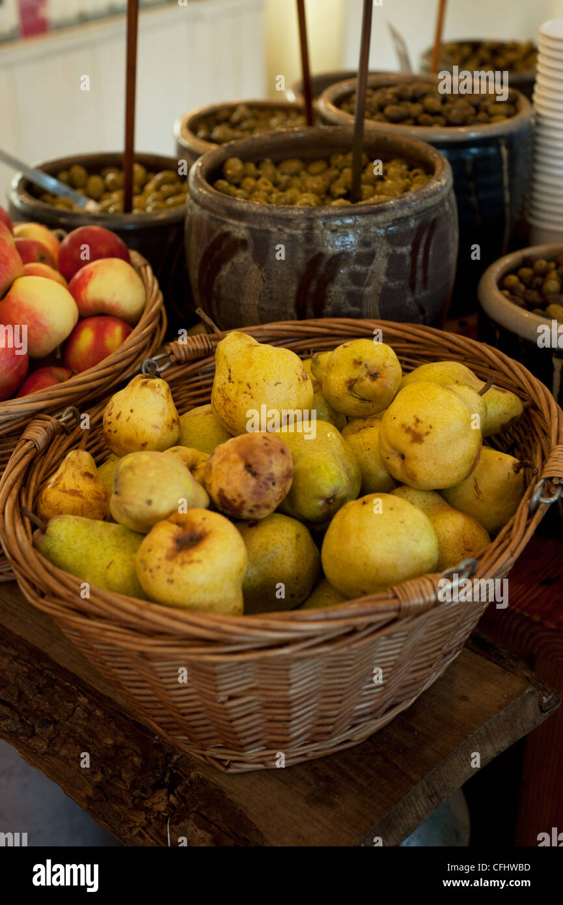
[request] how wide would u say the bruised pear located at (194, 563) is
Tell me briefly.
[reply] Best guess: 7.1 centimeters.
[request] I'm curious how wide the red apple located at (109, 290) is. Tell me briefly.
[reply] About 7.0 centimeters, judging by the image.
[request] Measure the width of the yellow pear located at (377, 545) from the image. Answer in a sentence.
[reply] That'd be about 7.9 centimeters.
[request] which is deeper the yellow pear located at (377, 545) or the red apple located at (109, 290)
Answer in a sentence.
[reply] The red apple is more distant.
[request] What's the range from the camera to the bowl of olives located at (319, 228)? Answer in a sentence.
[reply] The camera is 108.0 centimeters from the bowl of olives located at (319, 228).
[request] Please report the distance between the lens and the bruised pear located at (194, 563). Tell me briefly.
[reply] Around 81.6 centimeters.
